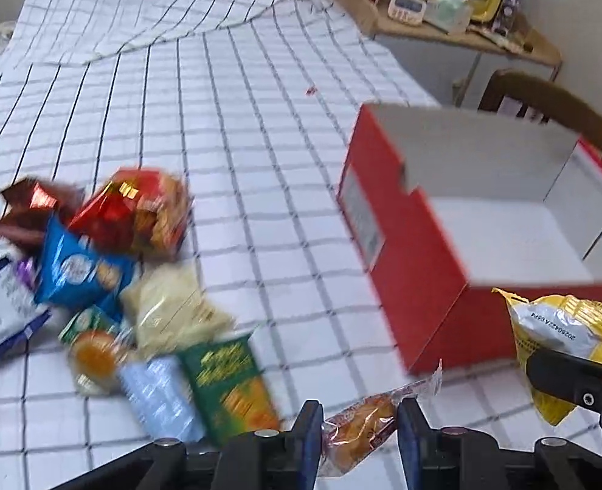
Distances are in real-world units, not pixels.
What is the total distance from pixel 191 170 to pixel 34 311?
0.224 metres

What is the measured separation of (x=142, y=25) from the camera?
0.747m

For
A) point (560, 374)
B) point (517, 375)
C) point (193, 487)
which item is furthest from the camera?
point (517, 375)

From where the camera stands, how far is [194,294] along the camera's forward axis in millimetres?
302

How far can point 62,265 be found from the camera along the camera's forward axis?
28.0cm

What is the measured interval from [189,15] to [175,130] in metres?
0.421

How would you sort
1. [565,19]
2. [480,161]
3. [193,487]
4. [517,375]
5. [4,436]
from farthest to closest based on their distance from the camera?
[565,19]
[480,161]
[517,375]
[4,436]
[193,487]

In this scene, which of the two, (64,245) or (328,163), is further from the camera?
(328,163)

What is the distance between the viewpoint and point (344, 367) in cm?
32.3

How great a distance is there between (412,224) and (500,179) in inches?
9.49

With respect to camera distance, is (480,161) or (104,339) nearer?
(104,339)

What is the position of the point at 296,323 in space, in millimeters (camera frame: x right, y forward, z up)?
(-4, 346, -60)

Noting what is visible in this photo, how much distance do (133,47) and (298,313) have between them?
0.572 m

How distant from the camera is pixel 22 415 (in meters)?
0.254

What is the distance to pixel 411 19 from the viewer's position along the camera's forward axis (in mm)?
904

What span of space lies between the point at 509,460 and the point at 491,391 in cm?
27.2

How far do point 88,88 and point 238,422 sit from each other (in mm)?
525

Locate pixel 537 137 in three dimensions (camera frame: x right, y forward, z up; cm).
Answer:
(25.8, 45.1, 12.8)

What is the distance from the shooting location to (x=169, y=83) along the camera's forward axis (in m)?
0.598

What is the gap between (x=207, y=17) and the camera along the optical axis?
790mm

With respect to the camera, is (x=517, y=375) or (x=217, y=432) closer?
(x=217, y=432)

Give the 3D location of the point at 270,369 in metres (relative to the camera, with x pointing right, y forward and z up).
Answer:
(-0.022, 0.315, -0.088)

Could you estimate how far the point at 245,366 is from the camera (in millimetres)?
272
